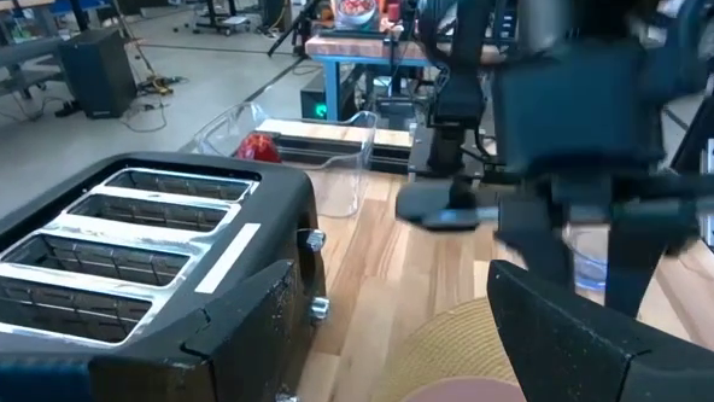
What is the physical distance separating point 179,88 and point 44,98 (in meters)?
1.207

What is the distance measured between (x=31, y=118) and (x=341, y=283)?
4.040 metres

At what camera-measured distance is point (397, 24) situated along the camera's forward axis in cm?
179.4

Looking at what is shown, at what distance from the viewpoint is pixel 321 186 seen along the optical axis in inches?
25.65

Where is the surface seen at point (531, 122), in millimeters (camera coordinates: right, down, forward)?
(61, -28, 137)

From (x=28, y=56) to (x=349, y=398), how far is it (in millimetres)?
4004

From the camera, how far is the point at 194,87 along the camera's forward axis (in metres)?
3.980

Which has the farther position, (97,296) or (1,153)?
(1,153)

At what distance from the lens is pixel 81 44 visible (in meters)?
3.160

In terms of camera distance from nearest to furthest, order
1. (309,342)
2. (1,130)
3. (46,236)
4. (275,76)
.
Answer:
(46,236) → (309,342) → (1,130) → (275,76)

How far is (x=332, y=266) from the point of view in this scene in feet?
1.633

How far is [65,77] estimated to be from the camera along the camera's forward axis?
3.253 meters

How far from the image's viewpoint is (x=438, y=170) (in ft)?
2.204

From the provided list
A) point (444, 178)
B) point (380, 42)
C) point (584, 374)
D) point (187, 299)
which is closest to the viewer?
point (584, 374)

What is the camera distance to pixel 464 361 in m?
0.377

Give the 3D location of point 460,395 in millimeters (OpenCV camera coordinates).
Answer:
(88, 166, 327)

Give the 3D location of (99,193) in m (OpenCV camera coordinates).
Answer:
(-0.227, -0.006, 0.345)

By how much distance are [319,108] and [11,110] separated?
3.077m

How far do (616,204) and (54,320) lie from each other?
1.124 feet

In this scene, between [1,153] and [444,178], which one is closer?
[444,178]

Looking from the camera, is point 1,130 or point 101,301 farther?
point 1,130

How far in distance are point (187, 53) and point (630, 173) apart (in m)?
5.772

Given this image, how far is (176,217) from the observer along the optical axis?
331mm
